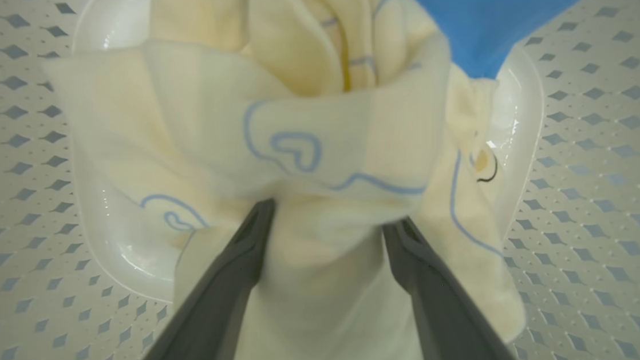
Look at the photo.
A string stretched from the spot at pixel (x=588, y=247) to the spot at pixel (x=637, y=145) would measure 72 mm.
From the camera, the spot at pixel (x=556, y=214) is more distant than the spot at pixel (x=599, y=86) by 30 mm.
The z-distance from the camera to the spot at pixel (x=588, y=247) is 181 mm.
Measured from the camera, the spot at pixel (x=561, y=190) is 165 mm away.
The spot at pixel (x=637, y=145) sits 155 mm from the camera.
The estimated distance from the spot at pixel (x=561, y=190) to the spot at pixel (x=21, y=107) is 276 mm.
